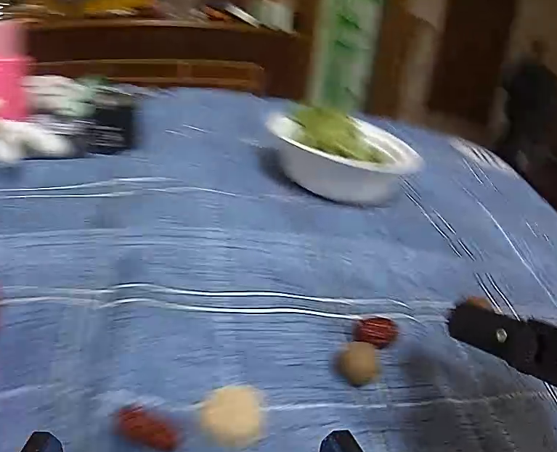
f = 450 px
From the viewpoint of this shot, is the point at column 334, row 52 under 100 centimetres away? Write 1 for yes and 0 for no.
0

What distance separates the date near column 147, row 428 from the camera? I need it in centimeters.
16.5

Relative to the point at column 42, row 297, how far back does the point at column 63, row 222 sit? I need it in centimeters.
7.4

